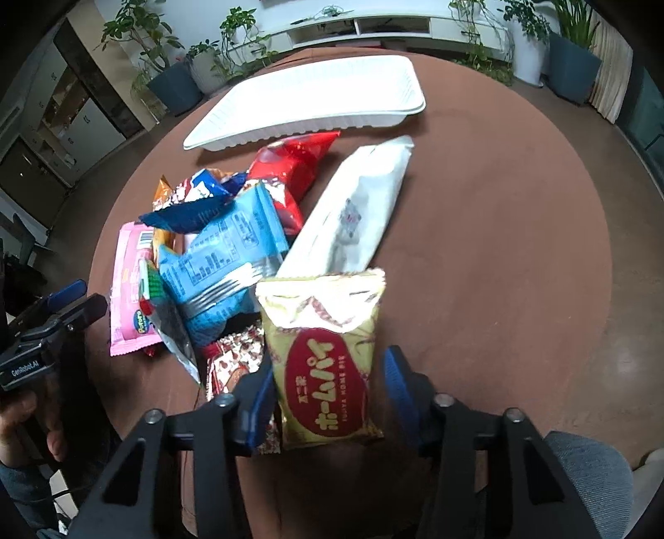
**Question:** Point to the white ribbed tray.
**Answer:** (316, 87)

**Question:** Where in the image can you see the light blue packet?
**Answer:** (224, 257)

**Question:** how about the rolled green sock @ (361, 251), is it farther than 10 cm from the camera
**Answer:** no rolled green sock in view

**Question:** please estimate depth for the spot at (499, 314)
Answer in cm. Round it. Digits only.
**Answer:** 13

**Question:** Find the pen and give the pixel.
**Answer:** not in view

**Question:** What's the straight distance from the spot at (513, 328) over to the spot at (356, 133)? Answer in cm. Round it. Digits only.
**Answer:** 21

